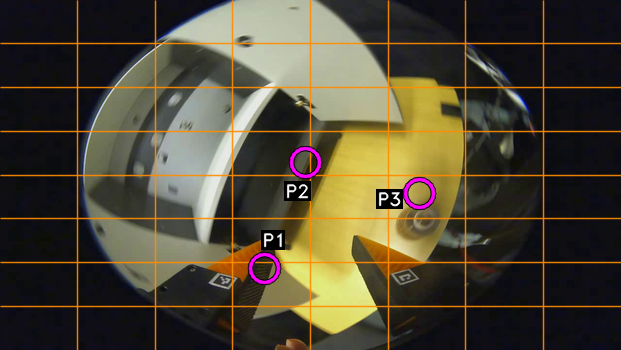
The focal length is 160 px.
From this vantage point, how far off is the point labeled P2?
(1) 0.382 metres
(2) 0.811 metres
(1)
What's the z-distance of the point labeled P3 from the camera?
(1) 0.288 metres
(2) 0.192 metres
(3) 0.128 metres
(1)
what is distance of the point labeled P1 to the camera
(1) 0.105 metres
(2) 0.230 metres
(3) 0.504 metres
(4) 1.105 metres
(1)
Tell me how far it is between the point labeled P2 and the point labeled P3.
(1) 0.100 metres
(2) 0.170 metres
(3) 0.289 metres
(3)
